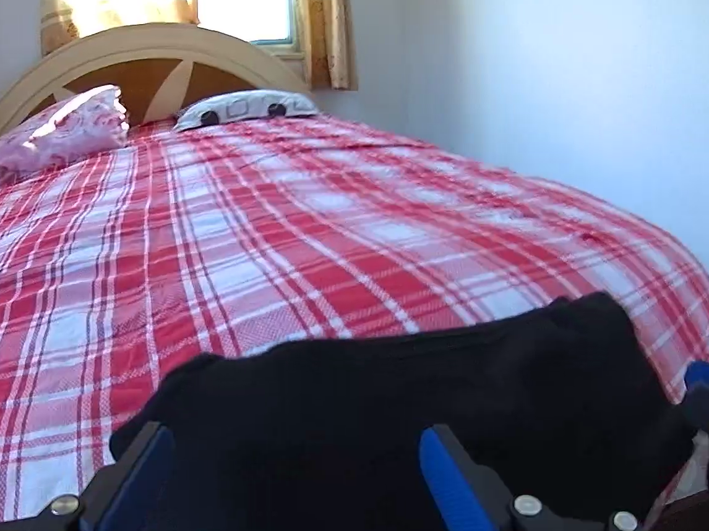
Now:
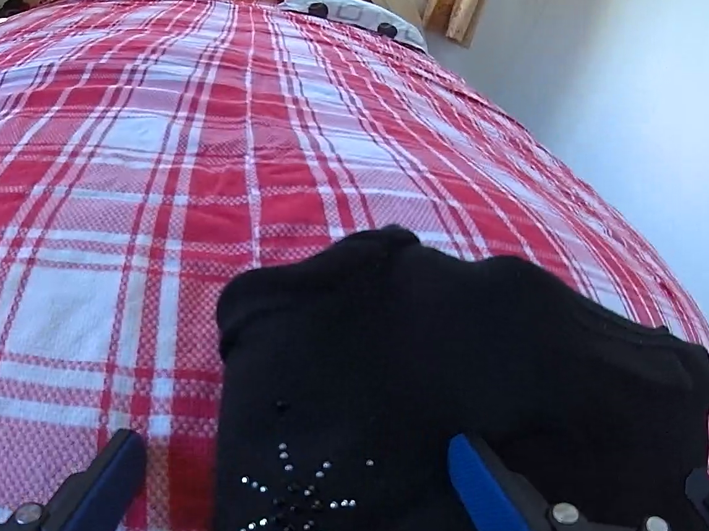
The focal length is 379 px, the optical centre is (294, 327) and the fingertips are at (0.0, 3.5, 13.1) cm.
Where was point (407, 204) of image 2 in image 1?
[267, 319]
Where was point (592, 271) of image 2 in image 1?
[475, 280]
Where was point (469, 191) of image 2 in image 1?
[333, 271]
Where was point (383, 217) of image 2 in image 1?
[248, 342]
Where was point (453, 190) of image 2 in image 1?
[316, 279]
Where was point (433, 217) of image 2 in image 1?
[292, 320]
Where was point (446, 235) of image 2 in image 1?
[303, 332]
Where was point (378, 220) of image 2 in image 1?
[243, 346]
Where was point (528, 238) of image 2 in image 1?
[393, 290]
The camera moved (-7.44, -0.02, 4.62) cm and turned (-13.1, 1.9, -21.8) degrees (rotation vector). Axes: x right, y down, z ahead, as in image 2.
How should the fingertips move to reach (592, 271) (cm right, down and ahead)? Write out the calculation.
In image 1: (475, 280)
Lens distortion: too large to triangulate
Estimated depth ≈ 21.1 cm
Right of the camera ≈ 21.7 cm
Down from the camera ≈ -4.1 cm
Offset = (right, down, depth) - fingertips = (21.7, -4.1, 21.1) - (0.0, 3.5, 13.1) = (21.7, -7.6, 8.0) cm
Would closing now pinch that exact spot? no
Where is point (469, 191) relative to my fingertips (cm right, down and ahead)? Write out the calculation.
In image 1: (333, 271)
Lens distortion: too large to triangulate
Estimated depth ≈ 23.0 cm
Right of the camera ≈ 12.1 cm
Down from the camera ≈ -9.4 cm
Offset = (right, down, depth) - fingertips = (12.1, -9.4, 23.0) - (0.0, 3.5, 13.1) = (12.1, -12.9, 9.9) cm
Would closing now pinch that exact spot? no
